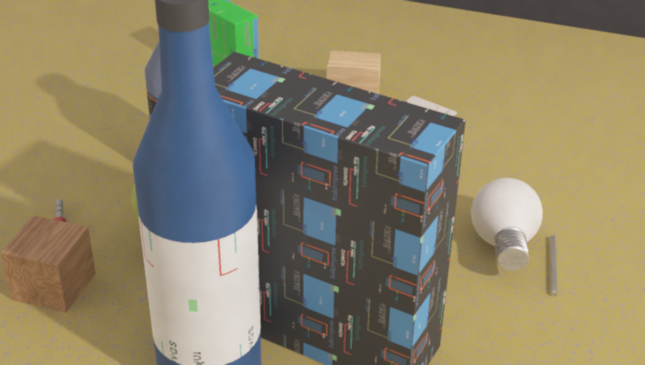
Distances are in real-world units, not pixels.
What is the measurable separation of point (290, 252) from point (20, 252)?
0.719 ft

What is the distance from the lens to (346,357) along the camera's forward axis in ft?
2.412

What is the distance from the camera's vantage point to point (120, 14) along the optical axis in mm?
1199

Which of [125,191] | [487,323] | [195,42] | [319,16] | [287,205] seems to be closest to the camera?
[195,42]

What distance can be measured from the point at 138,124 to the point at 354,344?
39.3 centimetres

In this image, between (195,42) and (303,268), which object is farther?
(303,268)

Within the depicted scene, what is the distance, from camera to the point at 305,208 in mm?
676

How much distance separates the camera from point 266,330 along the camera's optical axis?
76.5 centimetres

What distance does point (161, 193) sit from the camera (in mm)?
611

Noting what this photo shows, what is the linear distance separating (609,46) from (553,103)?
5.92 inches

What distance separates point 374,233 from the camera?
65.7 cm

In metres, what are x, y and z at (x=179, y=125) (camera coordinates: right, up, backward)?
(-0.084, 0.033, -0.599)

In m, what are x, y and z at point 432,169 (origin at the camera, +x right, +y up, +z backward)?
(0.067, 0.008, -0.617)

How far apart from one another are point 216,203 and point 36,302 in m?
0.254

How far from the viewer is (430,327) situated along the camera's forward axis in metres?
0.727

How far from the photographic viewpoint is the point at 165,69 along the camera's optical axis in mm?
588

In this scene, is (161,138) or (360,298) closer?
(161,138)

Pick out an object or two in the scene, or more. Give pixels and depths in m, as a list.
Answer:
- box [347,213]: 0.659 m
- bulb [507,220]: 0.822 m
